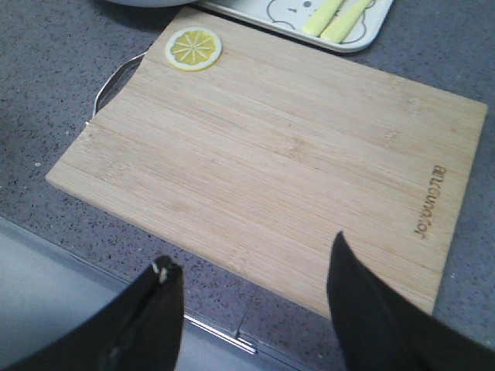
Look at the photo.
Is the robot's tool lined up with the white tray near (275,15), allowing 5cm of error?
No.
From this vantage point, how far off is the white tray?
43.8cm.
